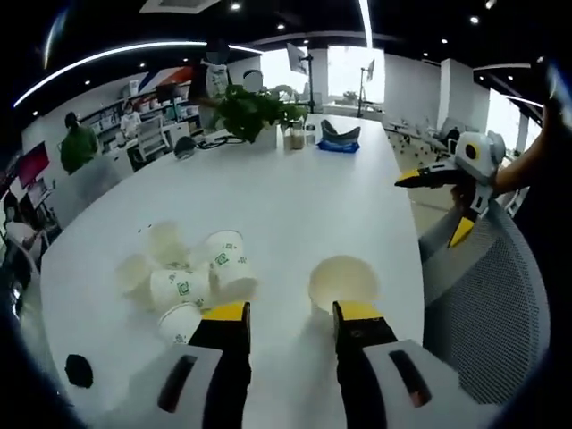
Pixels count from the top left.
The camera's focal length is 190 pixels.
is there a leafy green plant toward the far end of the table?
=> Yes, there's a leafy green plant near the far end of the table.
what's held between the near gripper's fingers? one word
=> Nothing
Estimate the depth separation of the spot at 336,169 relative to the spot at 254,323. (in cm)
=> 37.3
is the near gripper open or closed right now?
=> It's open
I'd like to know the distance between the white table located at 294,192 and the spot at 268,357. (in cm)
=> 37.9
the white table located at 294,192 vs the spot at 268,357, which is further away
=> white table located at 294,192
I'm trying to tell which is farther from the camera, the spot at 357,191 or the spot located at 253,112.
=> spot located at 253,112
